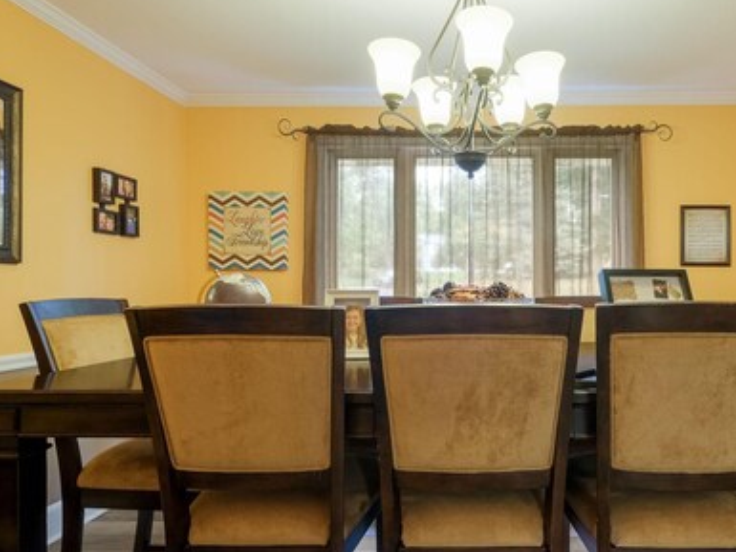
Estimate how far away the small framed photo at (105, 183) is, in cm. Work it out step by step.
Edges: (104, 168), (104, 204)
Real span ≈ 19.5 cm
Apparent span = 204 - 168 = 36 px
Focal length ≈ 570 px
Distance from the camera = focal length * real span / apparent span = 570 * 19.5 / 36 = 308.8 cm
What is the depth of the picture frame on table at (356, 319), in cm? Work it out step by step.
Edges: (352, 289), (352, 358)
Real span ≈ 23.6 cm
Apparent span = 358 - 289 = 69 px
Distance from the camera = focal length * real span / apparent span = 570 * 23.6 / 69 = 195.0 cm
